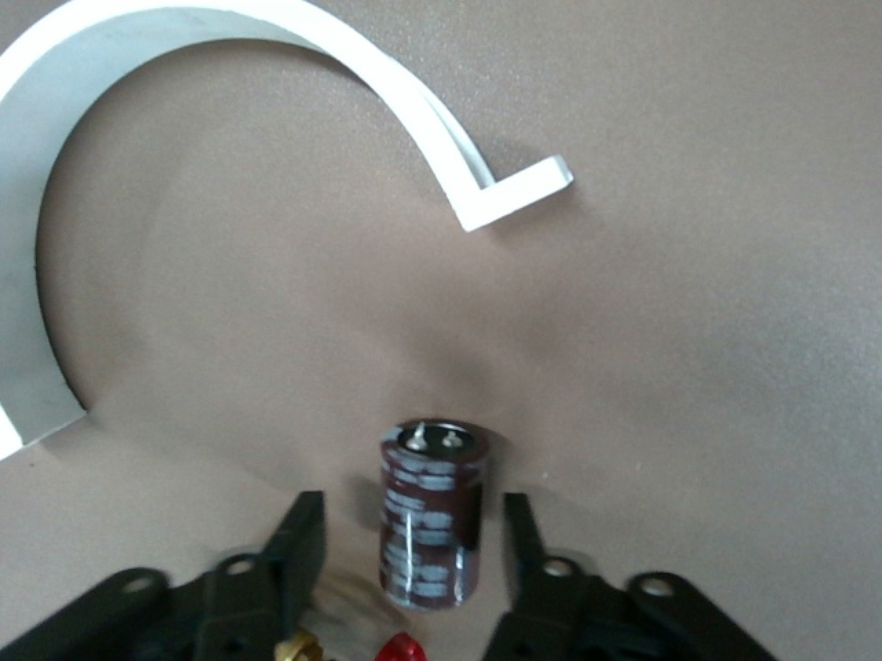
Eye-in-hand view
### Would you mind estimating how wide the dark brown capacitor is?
1.1 inches

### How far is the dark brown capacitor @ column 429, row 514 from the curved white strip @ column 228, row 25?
5.3 inches

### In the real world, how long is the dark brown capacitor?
2.1 inches

